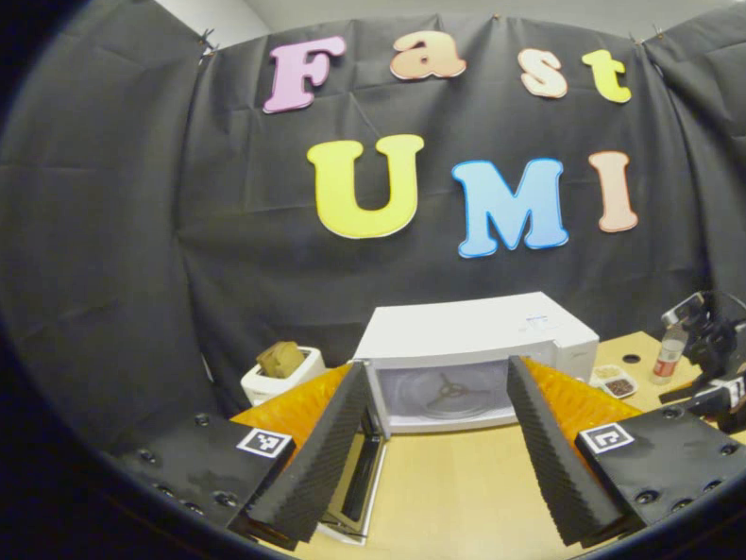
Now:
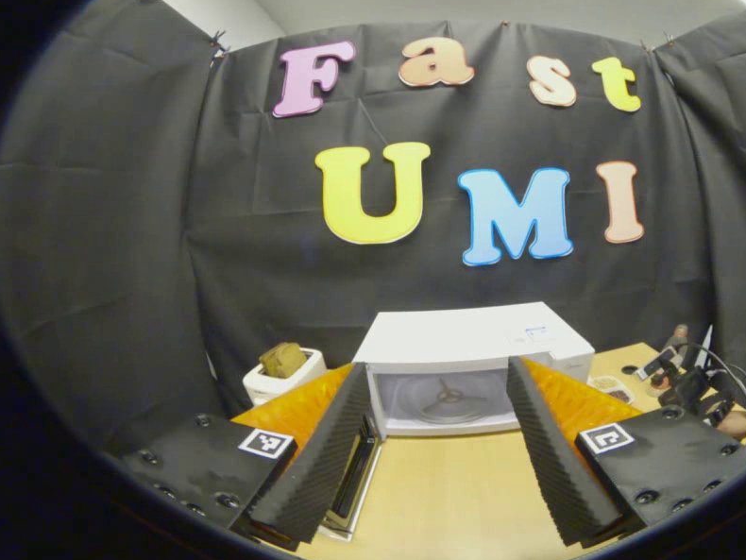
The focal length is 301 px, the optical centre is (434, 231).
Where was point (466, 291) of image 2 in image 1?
[463, 283]
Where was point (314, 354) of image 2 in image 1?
[313, 353]
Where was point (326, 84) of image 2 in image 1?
[317, 79]
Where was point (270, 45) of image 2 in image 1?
[259, 42]
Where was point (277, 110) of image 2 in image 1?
[267, 106]
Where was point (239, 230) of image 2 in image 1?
[231, 228]
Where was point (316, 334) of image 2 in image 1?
[314, 332]
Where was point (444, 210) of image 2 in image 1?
[439, 202]
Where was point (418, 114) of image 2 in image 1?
[411, 107]
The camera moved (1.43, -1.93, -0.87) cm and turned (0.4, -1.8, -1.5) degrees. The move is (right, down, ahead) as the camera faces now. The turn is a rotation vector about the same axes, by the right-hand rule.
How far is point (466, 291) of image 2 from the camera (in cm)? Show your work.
In image 1: (463, 283)
Lens distortion: too large to triangulate
Depth by eye: about 90.7 cm
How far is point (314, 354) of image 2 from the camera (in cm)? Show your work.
In image 1: (313, 353)
Lens distortion: too large to triangulate
Depth by eye: about 66.5 cm
